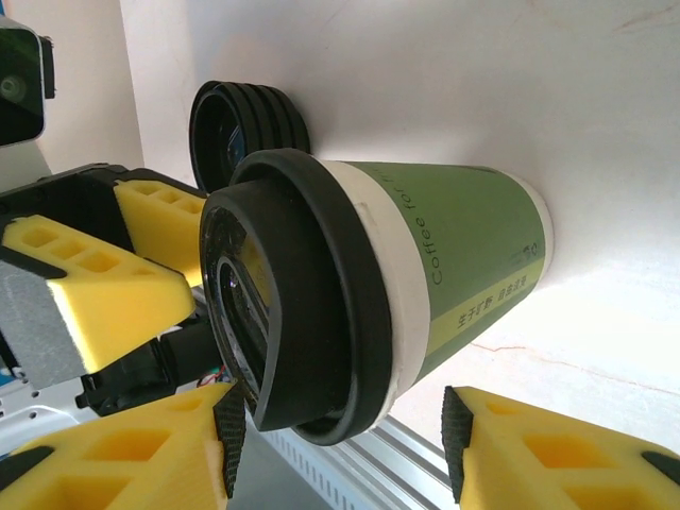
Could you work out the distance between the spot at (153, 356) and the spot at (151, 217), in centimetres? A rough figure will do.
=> Close to 30 centimetres.
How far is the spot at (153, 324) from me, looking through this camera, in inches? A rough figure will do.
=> Looks like 5 inches.
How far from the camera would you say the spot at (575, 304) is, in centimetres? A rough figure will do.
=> That's 17 centimetres.
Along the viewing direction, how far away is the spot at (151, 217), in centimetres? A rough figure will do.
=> Estimated at 18 centimetres.
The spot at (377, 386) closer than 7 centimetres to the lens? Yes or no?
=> No.
